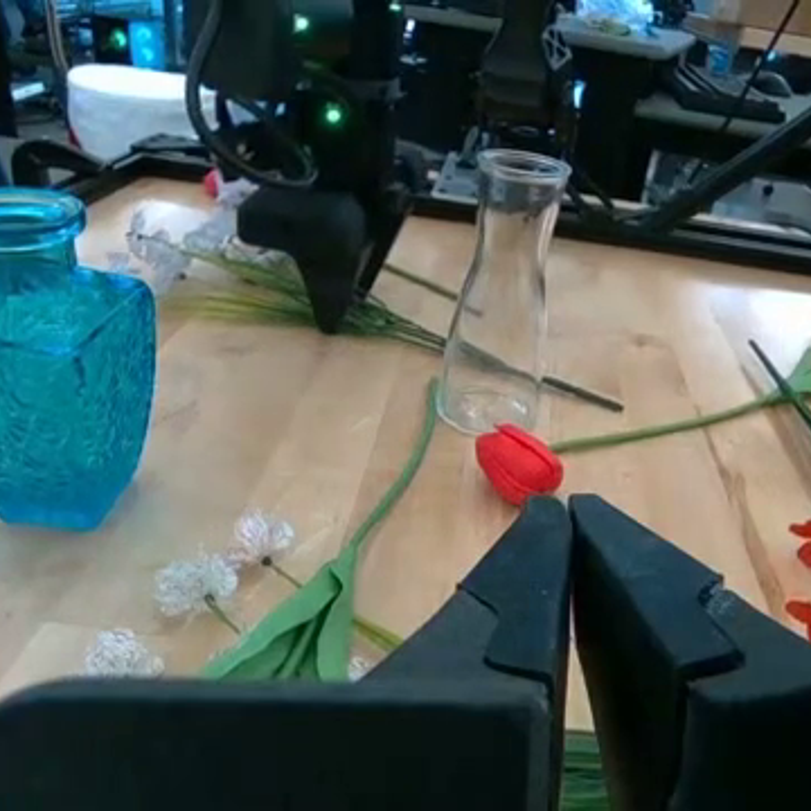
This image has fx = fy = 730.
**Question:** In this image, is the red tulip seen at (521, 465) less than 30 cm from the tips of the fingers?
A) Yes
B) No
**Answer:** A)

**Question:** from the fingertips, is the blue vase under 40 cm away
A) Yes
B) No
**Answer:** A)

